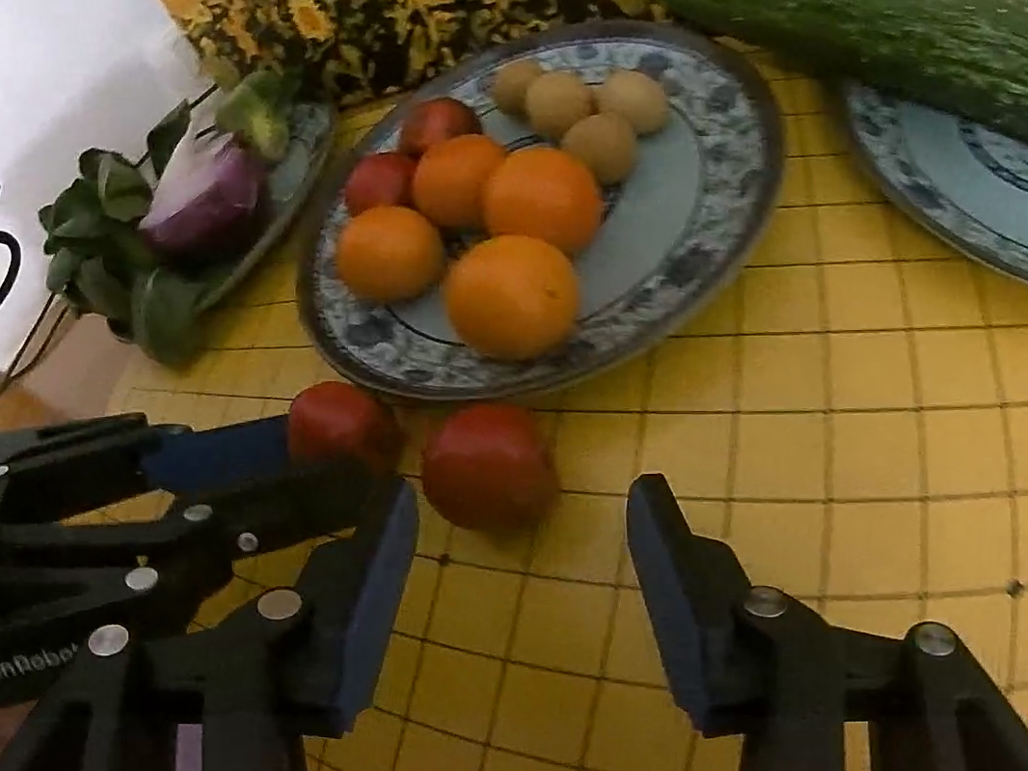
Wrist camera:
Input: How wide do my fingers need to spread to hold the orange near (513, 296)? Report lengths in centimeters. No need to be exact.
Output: Just about 3 centimeters.
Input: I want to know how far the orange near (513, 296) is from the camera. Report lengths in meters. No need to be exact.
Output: Roughly 0.14 meters from the viewpoint.
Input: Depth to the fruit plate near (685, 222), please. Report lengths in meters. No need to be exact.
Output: Around 0.17 meters.
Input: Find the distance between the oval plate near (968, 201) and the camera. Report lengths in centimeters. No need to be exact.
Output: It's roughly 13 centimeters from the lens.
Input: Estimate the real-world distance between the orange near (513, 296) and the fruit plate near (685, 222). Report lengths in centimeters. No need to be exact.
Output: Just about 6 centimeters.
